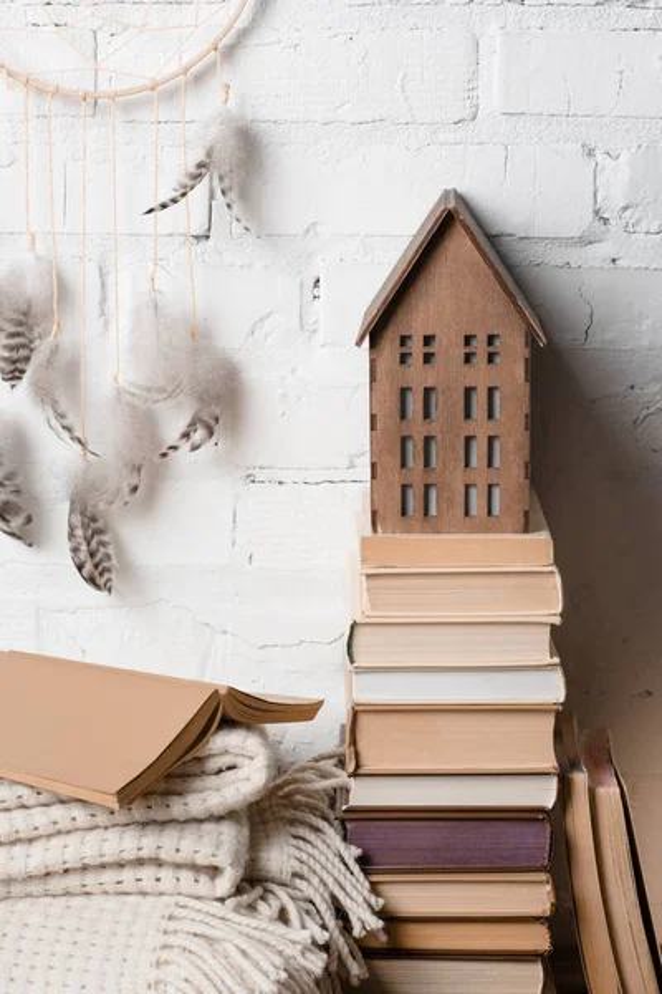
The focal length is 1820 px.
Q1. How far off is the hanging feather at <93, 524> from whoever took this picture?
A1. About 1.328 m.

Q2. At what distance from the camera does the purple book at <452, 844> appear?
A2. About 1.170 m.

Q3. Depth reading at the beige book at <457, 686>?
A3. About 1.152 m.

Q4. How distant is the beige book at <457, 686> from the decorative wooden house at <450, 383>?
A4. About 0.192 m.

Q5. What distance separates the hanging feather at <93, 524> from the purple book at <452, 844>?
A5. About 0.359 m.

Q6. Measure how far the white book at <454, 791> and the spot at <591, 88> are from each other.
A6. About 0.493 m.

